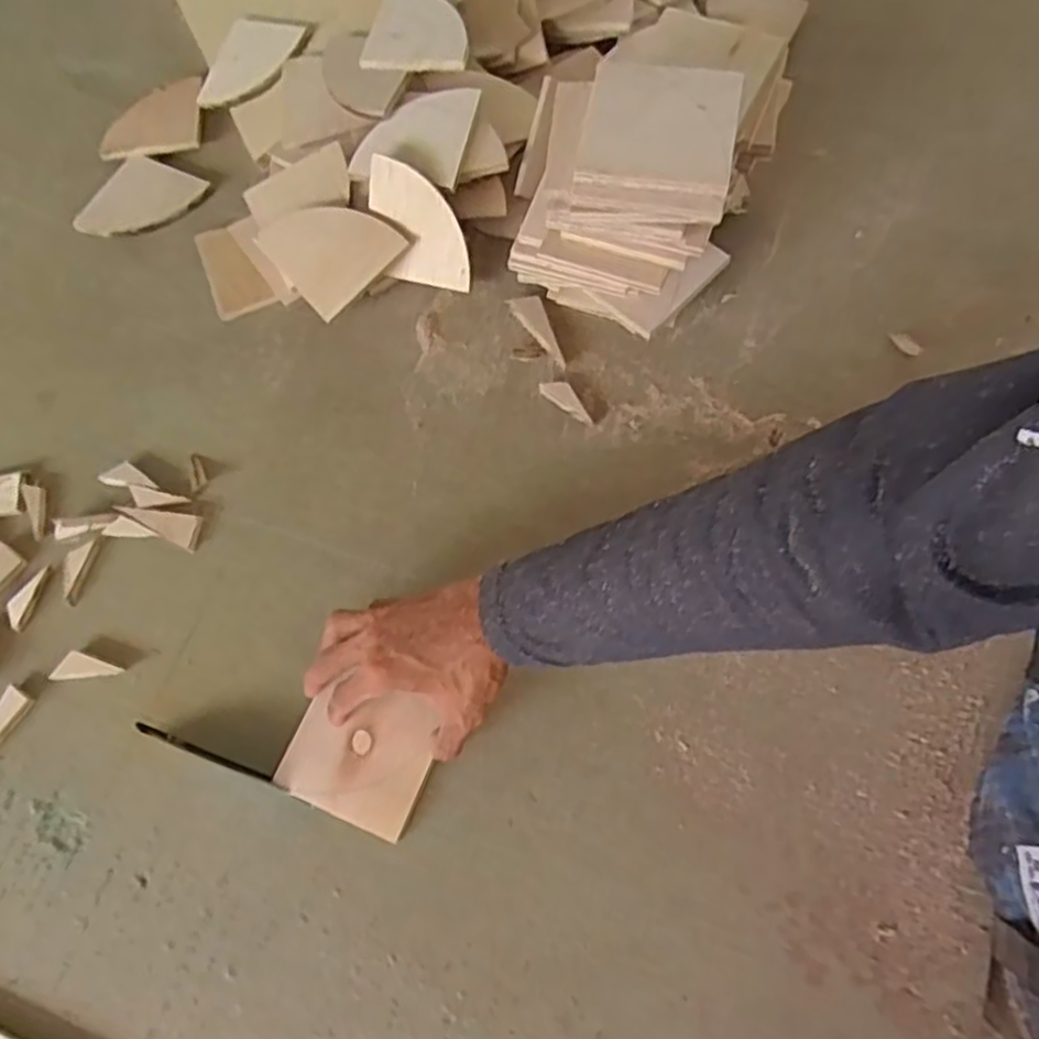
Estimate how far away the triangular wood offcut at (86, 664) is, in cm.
60.2
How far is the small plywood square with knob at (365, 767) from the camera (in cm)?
54.8
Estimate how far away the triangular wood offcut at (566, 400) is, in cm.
64.7
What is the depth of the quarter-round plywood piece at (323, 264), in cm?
67.2
